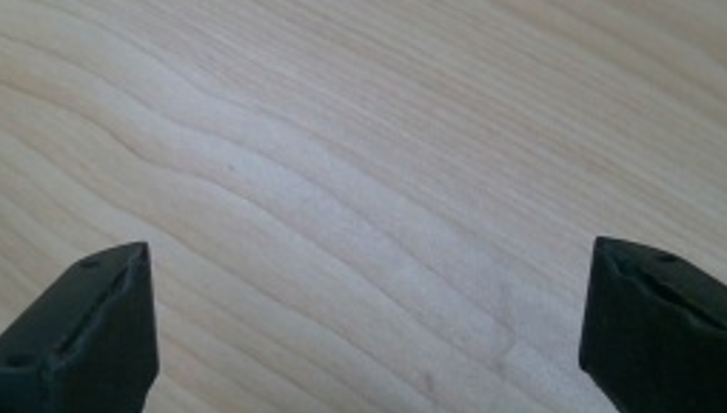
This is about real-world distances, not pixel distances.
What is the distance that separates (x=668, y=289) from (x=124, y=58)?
0.524 feet

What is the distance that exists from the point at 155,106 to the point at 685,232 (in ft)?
0.484

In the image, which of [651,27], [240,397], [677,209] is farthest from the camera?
[651,27]

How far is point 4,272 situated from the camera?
5.84 inches

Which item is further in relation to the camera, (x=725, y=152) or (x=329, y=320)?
(x=725, y=152)

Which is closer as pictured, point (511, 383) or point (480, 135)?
point (511, 383)

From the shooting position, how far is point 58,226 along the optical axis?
0.156 meters

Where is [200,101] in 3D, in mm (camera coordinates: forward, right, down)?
(177, -47, -30)

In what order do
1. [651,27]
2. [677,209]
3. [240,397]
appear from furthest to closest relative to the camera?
[651,27], [677,209], [240,397]

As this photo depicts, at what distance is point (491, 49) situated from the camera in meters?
0.192

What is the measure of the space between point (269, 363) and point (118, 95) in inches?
3.57

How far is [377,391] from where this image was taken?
141 mm

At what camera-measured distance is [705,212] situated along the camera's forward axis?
17.0 centimetres

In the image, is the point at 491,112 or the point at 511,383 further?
the point at 491,112

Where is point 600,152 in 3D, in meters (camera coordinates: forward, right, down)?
(0.177, 0.065, -0.015)

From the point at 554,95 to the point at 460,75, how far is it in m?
0.028

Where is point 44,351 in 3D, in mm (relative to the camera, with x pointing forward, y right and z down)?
(63, -34, 16)

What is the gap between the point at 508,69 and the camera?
189 millimetres

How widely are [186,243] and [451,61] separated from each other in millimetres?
95

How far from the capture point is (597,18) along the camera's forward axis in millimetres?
200

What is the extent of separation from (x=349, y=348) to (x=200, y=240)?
4.7cm

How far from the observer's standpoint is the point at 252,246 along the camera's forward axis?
15.6cm

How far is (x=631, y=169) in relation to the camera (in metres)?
0.175
